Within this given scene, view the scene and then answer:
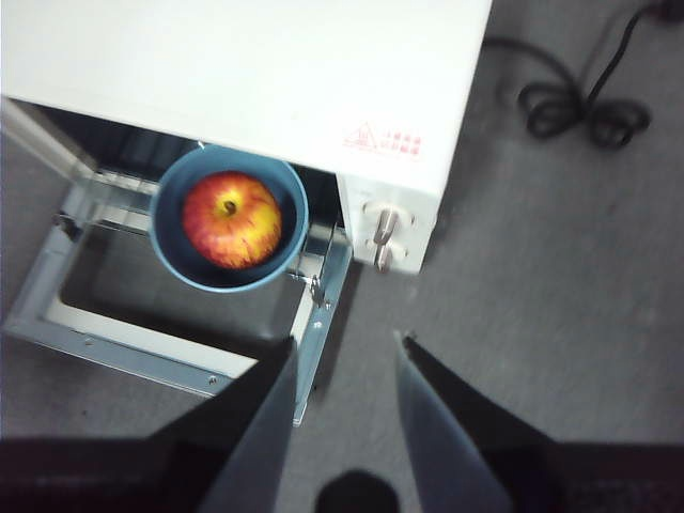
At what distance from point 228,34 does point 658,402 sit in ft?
1.52

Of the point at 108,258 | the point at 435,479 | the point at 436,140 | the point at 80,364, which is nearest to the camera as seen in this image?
the point at 435,479

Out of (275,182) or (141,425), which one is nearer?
(275,182)

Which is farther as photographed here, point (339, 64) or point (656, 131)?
point (656, 131)

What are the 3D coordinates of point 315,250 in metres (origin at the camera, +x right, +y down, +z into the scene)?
(-0.032, -0.004, 0.450)

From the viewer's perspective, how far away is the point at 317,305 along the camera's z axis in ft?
1.42

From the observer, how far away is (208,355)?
1.392ft

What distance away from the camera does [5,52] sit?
11.40 inches

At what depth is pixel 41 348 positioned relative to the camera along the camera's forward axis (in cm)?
47.6

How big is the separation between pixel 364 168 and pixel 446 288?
0.805ft

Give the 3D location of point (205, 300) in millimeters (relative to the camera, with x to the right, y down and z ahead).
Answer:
(-145, 46, 483)

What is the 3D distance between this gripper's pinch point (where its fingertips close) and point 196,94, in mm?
205

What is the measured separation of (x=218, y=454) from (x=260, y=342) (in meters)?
0.41

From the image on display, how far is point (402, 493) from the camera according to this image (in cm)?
42.3

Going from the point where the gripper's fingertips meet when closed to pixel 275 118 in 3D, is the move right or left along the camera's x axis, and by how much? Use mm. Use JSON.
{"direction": "left", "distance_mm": 42}

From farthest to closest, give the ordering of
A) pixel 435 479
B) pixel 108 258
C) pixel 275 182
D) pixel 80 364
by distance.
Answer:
1. pixel 108 258
2. pixel 80 364
3. pixel 275 182
4. pixel 435 479

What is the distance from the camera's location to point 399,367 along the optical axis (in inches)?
4.90

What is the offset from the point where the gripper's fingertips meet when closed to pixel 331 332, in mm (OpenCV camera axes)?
(-18, 50, 334)

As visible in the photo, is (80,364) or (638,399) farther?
(80,364)

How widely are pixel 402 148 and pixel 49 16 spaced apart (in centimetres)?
23.1

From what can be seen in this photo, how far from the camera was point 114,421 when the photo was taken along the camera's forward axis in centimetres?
45.3

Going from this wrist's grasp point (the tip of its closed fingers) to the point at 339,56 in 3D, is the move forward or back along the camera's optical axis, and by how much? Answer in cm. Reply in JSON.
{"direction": "forward", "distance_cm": 14.5}

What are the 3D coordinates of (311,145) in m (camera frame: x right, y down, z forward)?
(-0.022, -0.061, 0.267)

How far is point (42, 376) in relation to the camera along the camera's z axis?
1.534 ft

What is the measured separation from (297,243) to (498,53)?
14.45 inches

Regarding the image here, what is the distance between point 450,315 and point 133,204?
33.1 cm

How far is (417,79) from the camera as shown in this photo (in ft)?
0.90
